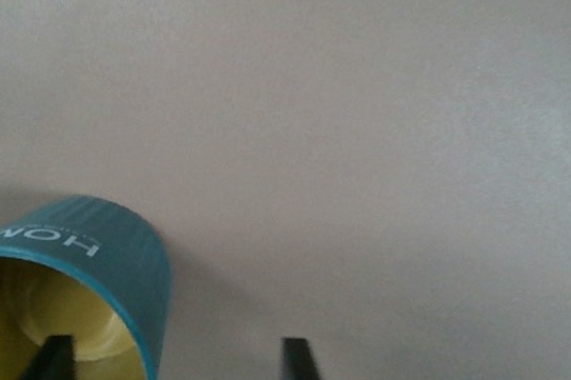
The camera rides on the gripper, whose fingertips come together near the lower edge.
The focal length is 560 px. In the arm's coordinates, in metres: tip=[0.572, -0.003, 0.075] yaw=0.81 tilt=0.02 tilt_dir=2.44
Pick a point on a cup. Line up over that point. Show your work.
Cup: pixel (79, 269)
Where the gripper would land: (192, 284)
Gap right in the image ≈ -0.026 m
Gap up in the image ≈ 0.033 m
Image right, in the arm's axes = (cos(yaw), sin(yaw)) = (cos(0.81), sin(0.81)) = (0.689, 0.724)
Image up, in the arm's axes = (-sin(yaw), cos(yaw)) = (-0.724, 0.689)
Move = gap right · image right + gap up · image up = -0.026 · (0.689, 0.724) + 0.033 · (-0.724, 0.689) = (-0.042, 0.004) m
Goal = tip + move = (0.572, -0.003) + (-0.042, 0.004) = (0.530, 0.001) m
Distance to move = √((-0.042)² + 0.004²) = 0.042 m
Already lined up (within 0.02 m)? 0.042 ≥ 0.02, so no
